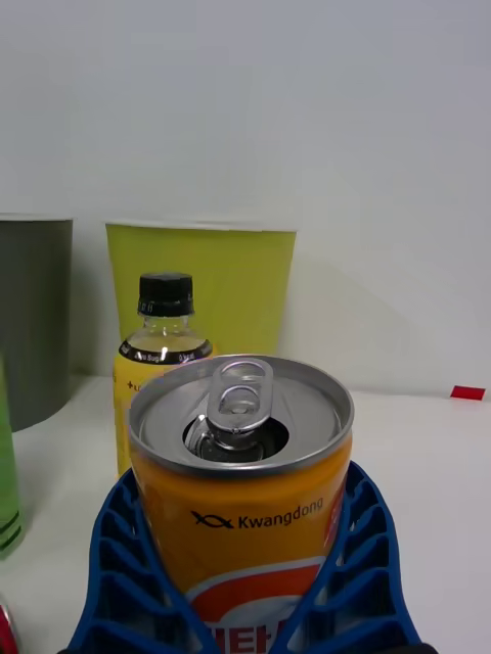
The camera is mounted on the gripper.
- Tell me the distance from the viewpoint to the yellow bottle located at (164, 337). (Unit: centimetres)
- 22.4 centimetres.
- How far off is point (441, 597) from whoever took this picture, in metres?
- 0.269 metres.
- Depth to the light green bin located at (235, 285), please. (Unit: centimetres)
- 36.2 centimetres.
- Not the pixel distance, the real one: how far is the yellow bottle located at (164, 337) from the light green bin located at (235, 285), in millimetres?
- 150 millimetres.
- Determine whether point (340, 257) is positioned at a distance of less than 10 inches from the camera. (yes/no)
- No.
